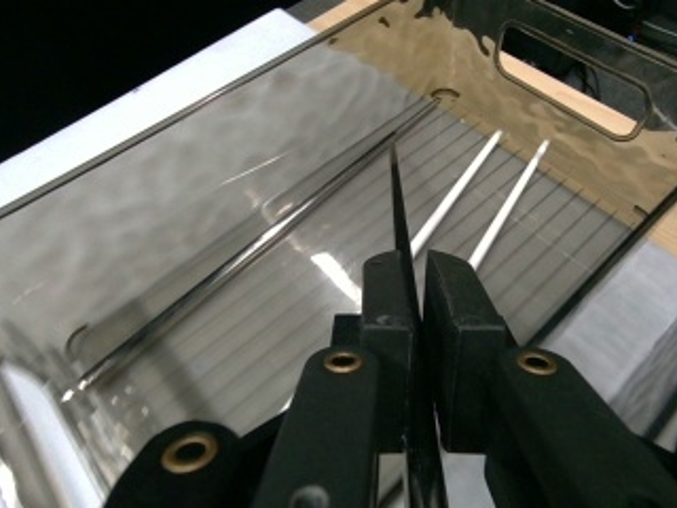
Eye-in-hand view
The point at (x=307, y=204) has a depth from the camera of 0.246 metres.
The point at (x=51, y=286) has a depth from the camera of 0.195 metres.
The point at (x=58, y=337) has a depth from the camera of 0.210 metres.
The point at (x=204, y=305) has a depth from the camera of 0.222 metres.
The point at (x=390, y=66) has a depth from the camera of 0.250 metres.
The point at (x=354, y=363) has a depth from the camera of 0.070 metres.
